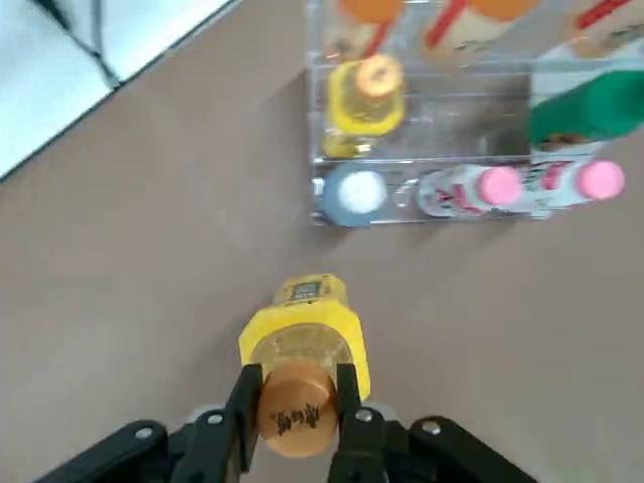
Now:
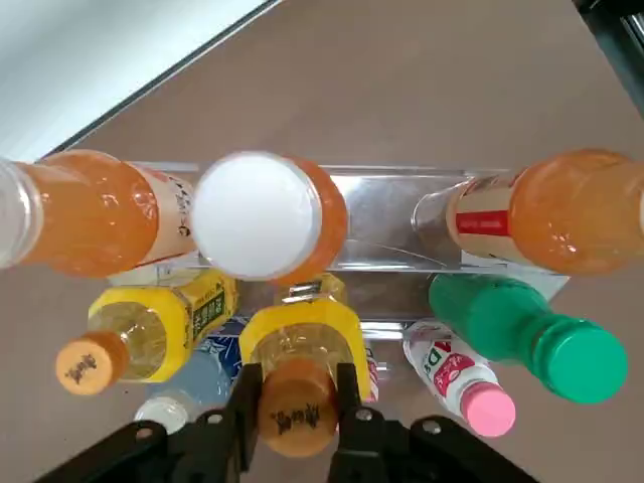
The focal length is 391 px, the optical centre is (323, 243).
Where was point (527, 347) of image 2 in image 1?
out of view
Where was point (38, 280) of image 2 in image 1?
[170, 153]
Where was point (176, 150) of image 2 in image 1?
[288, 31]
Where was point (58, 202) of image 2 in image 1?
out of view
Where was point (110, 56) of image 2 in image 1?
out of view
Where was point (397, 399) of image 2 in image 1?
[483, 242]
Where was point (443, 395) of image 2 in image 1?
[551, 189]
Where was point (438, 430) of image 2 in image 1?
on the gripper
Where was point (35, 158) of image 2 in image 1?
[163, 43]
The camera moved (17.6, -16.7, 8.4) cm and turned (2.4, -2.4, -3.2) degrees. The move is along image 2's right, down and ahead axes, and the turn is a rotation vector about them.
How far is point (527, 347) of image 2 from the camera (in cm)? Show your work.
Match in image 1: out of view, so can't triangulate
Depth ≈ 23.1 cm
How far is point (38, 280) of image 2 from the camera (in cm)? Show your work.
Match in image 1: (170, 153)
Lens distortion: small
With the camera's turn undone = (170, 153) rotated by (-2.4, 2.4, 3.2) degrees = (195, 164)
Parallax in x = 195 - 38 = 157 px
Pixels from centre = 195 - 323 = -128 px
Depth = (focal length * move right - pixels from centre * move ahead) / parallax = (391 * 17.6 - (-128) * 8.4) / 157 = (6881.6 - (-1075.2)) / 157 = 7956.8 / 157 = 50.7 cm
